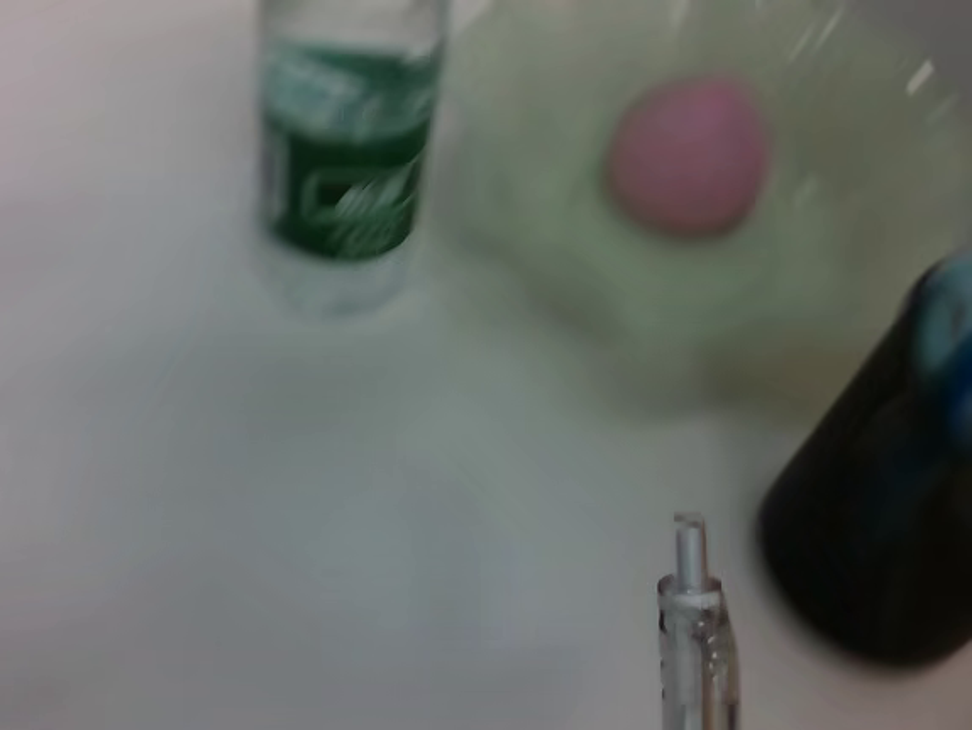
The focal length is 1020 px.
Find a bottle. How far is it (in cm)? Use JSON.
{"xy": [349, 66], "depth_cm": 30.6}
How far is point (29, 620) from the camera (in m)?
0.304
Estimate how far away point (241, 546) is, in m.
0.329
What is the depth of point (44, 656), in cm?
29.9
